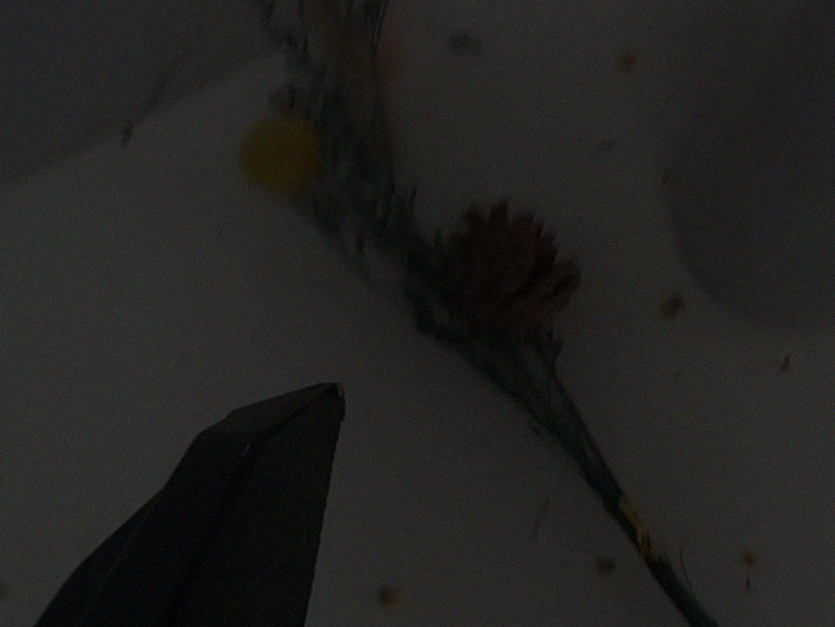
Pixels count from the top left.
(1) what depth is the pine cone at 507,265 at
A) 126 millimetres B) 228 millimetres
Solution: B)
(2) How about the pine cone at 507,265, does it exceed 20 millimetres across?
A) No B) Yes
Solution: B)
